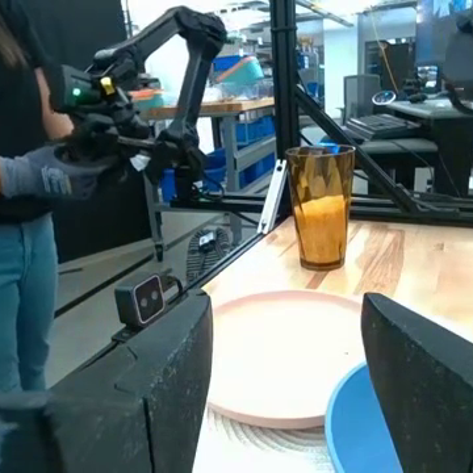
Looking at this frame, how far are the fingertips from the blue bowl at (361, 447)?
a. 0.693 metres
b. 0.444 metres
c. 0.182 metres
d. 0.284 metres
c
